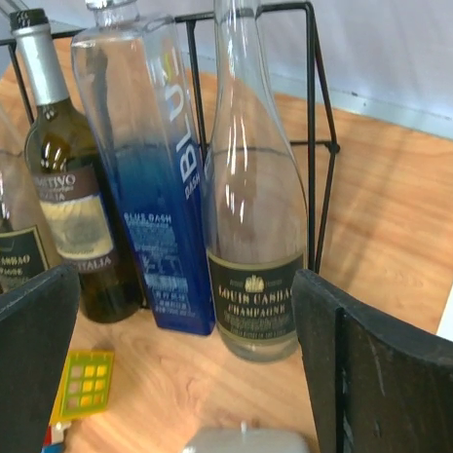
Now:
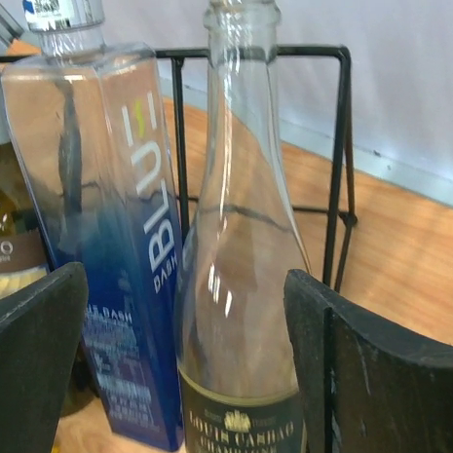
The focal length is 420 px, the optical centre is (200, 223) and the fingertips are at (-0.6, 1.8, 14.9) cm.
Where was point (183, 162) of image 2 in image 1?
[199, 101]
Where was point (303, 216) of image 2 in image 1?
[298, 149]
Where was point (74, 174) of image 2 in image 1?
[120, 118]
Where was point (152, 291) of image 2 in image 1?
[184, 198]
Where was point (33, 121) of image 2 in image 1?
[90, 77]
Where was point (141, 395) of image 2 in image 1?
[180, 286]
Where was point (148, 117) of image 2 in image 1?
[173, 66]
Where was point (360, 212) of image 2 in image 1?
[342, 141]
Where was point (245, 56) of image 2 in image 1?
[240, 14]
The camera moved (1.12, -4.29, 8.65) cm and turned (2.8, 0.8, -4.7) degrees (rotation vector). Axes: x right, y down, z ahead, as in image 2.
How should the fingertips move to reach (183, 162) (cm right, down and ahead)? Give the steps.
Same point in image 1: (199, 101)
Lens distortion: small
Without the rotation = (199, 101) rotated by (-2.8, -0.8, 4.7) degrees = (202, 123)
Shift in y = 123 - 162 = -39 px
Pixels from centre = 123 - 223 = -100 px
Depth = (focal length · move down - pixels from centre · move ahead) / shift = (420 · (-4.29) - (-100) · 8.65) / (-39) = (-1801.8 - (-865)) / (-39) = -936.8 / (-39) = 24.0 cm
Right of the camera = (x - centre x) · depth / focal length = (183 - 200) · 24.0 / 420 = -1.0 cm
Down from the camera = (y - centre y) · depth / focal length = (162 - 223) · 24.0 / 420 = -3.5 cm
Offset = (right, down, depth) - fingertips = (-1.0, -3.5, 24.0) - (-0.6, 1.8, 14.9) = (-0.4, -5.3, 9.1) cm
If I closed now, would that point be between the fingertips? no
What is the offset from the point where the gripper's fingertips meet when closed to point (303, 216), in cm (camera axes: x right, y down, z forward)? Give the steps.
Same point in image 1: (298, 149)
Lens distortion: small
Without the rotation = (298, 149) rotated by (-2.8, -0.8, 4.7) degrees = (296, 178)
Shift in y = 178 - 216 = -38 px
Pixels from centre = 178 - 223 = -45 px
Depth = (focal length · move down - pixels from centre · move ahead) / shift = (420 · (-4.29) - (-45) · 8.65) / (-38) = (-1801.8 - (-389.25)) / (-38) = -1412.55 / (-38) = 37.2 cm
Right of the camera = (x - centre x) · depth / focal length = (303 - 200) · 37.2 / 420 = 9.1 cm
Down from the camera = (y - centre y) · depth / focal length = (216 - 223) · 37.2 / 420 = -0.6 cm
Offset = (right, down, depth) - fingertips = (9.1, -0.6, 37.2) - (-0.6, 1.8, 14.9) = (9.7, -2.4, 22.3) cm
If I closed now, would that point be between the fingertips? no
